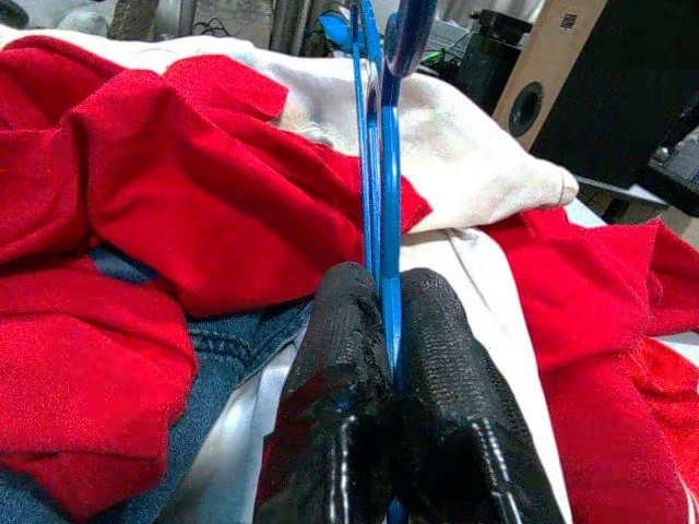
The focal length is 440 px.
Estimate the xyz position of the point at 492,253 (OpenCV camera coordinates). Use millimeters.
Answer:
(90, -1, 273)

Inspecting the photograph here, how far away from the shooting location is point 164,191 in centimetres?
15.4

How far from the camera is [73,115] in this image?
13.2 cm

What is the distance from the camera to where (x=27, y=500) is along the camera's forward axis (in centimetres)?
11.3

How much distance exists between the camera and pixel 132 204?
0.490 feet

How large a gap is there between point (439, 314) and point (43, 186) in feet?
0.449

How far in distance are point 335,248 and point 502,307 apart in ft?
0.358

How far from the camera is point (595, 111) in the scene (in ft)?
2.835

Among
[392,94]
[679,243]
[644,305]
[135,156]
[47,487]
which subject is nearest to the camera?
[392,94]

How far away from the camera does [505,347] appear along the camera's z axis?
212 millimetres

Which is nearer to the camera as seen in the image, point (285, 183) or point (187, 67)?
point (285, 183)

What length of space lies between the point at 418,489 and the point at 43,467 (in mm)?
102

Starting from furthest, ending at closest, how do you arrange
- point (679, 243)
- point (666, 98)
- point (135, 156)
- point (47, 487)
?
point (666, 98) → point (679, 243) → point (135, 156) → point (47, 487)

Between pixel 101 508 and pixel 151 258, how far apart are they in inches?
2.93

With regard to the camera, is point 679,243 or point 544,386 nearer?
point 544,386

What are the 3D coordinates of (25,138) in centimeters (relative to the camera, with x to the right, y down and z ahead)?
(-10.4, -3.8, 14.6)

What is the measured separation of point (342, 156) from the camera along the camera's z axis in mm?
241

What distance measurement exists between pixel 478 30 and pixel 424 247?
115.1 centimetres

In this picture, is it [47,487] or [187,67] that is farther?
[187,67]

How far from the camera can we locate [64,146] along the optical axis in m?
0.139

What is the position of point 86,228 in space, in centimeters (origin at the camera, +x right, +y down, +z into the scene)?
(-8.8, -0.9, 15.1)

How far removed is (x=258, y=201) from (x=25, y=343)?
0.273 feet

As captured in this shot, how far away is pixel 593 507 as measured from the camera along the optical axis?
0.723 ft
